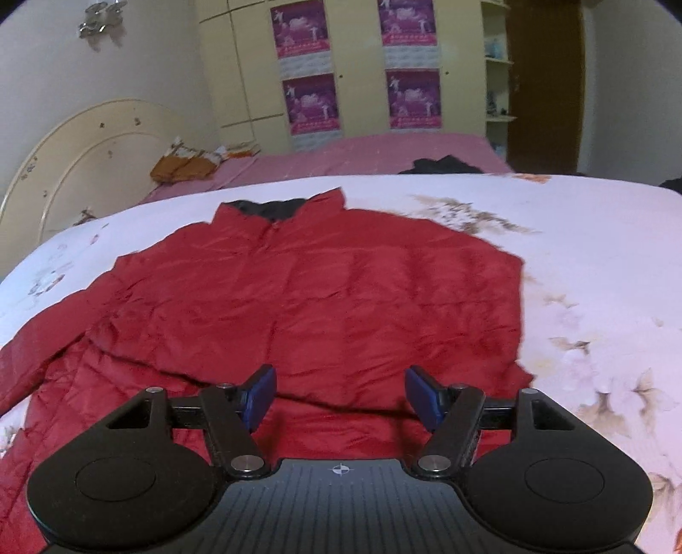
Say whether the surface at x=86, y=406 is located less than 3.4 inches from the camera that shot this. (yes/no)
No.

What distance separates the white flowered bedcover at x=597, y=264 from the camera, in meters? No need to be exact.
0.31 meters.

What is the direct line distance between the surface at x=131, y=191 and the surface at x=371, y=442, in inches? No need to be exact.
71 inches.

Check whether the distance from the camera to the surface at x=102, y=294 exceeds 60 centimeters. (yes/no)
No.

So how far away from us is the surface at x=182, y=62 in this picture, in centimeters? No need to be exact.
159 centimeters.

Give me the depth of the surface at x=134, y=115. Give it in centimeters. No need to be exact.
129 centimeters.

